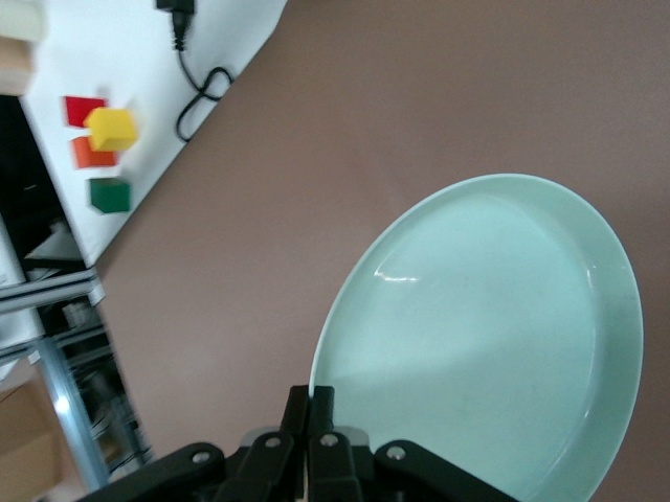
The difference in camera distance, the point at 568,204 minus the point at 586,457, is -3.1 centimetres.
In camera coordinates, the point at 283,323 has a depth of 50.0 centimetres.
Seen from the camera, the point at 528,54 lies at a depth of 27.9 centimetres.
